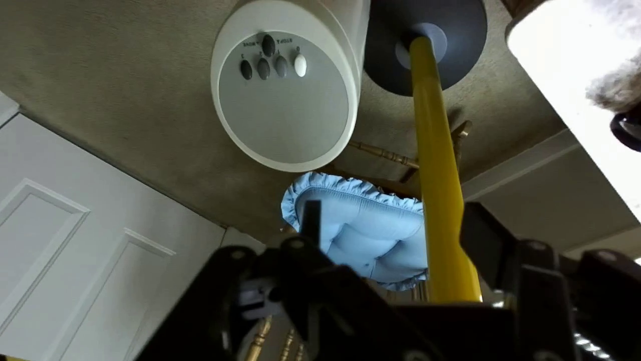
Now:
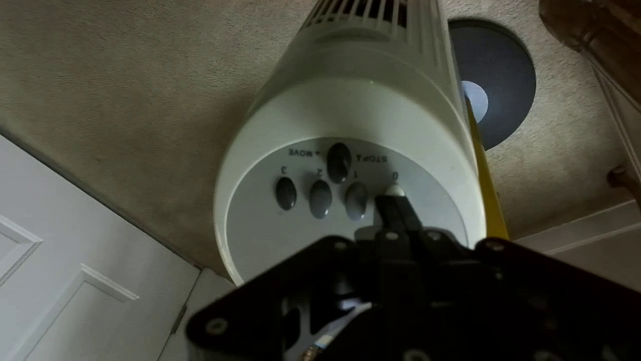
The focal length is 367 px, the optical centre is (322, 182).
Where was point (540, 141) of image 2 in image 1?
[501, 69]
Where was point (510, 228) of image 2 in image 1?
[489, 155]
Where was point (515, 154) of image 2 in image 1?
[481, 84]
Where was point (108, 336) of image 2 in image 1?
[155, 285]
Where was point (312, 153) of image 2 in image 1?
[255, 43]
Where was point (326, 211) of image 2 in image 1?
[267, 76]
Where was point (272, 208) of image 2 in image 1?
[241, 80]
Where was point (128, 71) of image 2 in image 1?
[140, 55]
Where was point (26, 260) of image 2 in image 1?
[79, 227]
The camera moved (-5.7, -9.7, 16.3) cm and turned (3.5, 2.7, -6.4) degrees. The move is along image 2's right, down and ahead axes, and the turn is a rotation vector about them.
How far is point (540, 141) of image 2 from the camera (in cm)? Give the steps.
Same point in image 1: (501, 69)
Lens distortion: small
Without the rotation = (501, 69) rotated by (-3.5, -2.7, 6.4) degrees = (487, 114)
Disparity in x = 487 − 540 = -53 px
Pixels from centre = 487 − 322 = 165 px
Depth = (focal length × move right − pixels from centre × move ahead) / disparity = (367 × (-5.7) − 165 × 16.3) / (-53) = (-2091.9 − 2689.5) / (-53) = -4781.4 / (-53) = 90.2 cm
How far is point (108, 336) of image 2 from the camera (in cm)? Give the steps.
Same point in image 1: (155, 285)
Lens distortion: small
Without the rotation = (155, 285) rotated by (-3.5, -2.7, 6.4) degrees = (118, 291)
Disparity in y = 291 − 336 = -45 px
Pixels from centre = 291 − 182 = 109 px
Depth = (focal length × move down − pixels from centre × move ahead) / disparity = (367 × (-9.7) − 109 × 16.3) / (-45) = (-3559.9 − 1776.7) / (-45) = -5336.6 / (-45) = 118.6 cm
